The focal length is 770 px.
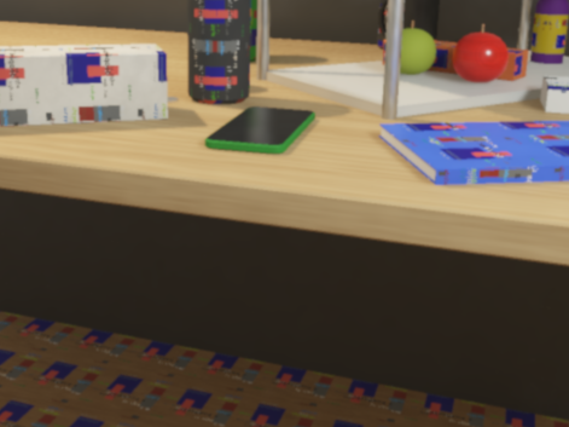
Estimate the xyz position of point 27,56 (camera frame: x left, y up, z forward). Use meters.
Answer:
(0.240, 0.147, 0.704)

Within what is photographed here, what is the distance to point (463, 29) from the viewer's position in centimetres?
136.8

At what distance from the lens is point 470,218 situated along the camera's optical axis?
0.525m

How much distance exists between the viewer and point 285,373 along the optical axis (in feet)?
5.534

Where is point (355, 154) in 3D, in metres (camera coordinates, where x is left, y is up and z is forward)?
(-0.061, 0.051, 0.657)

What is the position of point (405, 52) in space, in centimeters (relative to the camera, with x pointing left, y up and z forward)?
(-15.1, 20.1, 94.6)

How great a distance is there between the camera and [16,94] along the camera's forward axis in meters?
0.713

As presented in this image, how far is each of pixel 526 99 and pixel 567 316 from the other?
2.347ft

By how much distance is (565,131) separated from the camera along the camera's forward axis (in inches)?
27.72

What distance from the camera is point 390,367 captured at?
163.4cm

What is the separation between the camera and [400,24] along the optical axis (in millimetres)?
753

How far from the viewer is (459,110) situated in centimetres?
83.6

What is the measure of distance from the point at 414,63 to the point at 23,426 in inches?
40.81

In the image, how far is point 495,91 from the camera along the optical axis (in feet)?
2.908
